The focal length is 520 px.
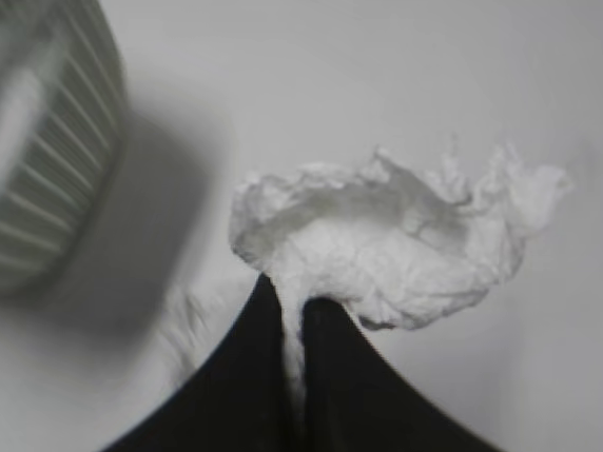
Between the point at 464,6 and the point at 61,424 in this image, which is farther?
the point at 464,6

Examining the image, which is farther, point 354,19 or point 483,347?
point 354,19

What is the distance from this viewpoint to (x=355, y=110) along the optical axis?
0.414m

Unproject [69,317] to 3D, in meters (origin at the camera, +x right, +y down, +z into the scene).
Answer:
(-0.159, 0.063, 0.358)

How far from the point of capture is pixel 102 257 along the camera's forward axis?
37.7cm

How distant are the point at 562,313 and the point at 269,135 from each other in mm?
240

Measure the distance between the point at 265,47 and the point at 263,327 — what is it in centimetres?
40.7

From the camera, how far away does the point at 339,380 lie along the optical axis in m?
0.078

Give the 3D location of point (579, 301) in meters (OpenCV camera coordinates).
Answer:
(0.169, 0.046, 0.320)

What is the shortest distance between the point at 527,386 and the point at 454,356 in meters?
0.041

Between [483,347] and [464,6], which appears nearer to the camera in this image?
[483,347]

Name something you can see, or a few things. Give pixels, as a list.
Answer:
- wad [390, 237]

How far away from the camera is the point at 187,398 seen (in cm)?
7.3

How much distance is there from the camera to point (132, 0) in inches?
19.94

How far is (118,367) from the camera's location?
336 mm

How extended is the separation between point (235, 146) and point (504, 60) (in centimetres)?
23.2

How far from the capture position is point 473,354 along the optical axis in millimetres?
315

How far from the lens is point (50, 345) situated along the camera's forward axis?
35.0 centimetres
